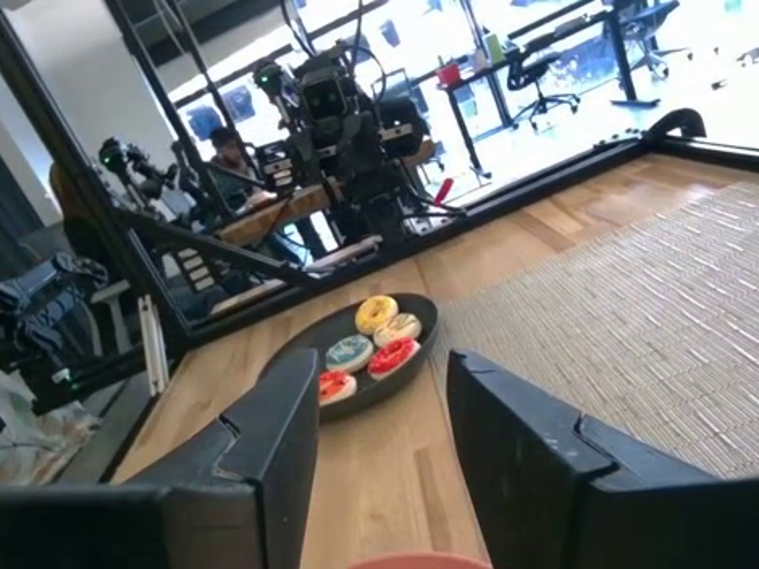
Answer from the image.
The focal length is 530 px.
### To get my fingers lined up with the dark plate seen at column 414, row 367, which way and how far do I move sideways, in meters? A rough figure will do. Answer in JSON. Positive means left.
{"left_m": -0.05}

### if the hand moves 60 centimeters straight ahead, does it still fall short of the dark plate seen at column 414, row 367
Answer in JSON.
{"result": false}

